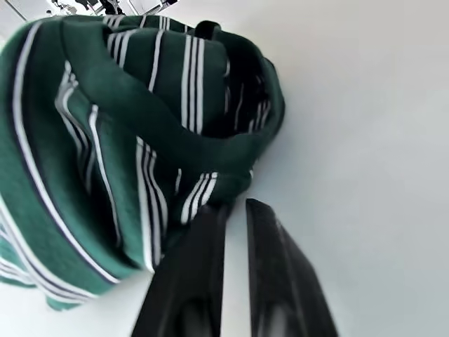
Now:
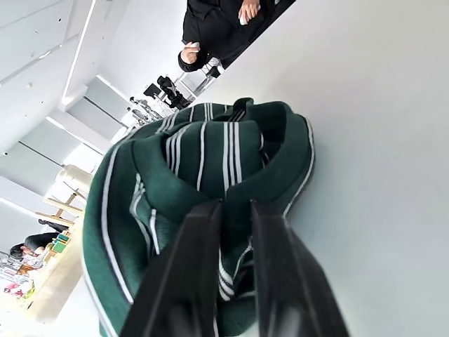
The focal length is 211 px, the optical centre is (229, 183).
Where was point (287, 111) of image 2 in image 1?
[256, 54]
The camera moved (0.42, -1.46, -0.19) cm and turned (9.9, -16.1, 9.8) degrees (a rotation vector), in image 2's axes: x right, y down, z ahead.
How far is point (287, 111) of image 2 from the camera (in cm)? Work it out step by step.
In image 1: (256, 54)
Lens distortion: small
Without the rotation = (256, 54) rotated by (-9.9, 16.1, -9.8) degrees = (295, 86)
Parallax in y = 86 − 111 = -25 px
Pixels from centre = 86 − 183 = -97 px
Depth = (focal length × move down − pixels from centre × move ahead) ÷ parallax = (211 × (-1.46) − (-97) × (-0.19)) ÷ (-25) = (-308.06 − 18.43) ÷ (-25) = -326.49 ÷ (-25) = 13.1 cm
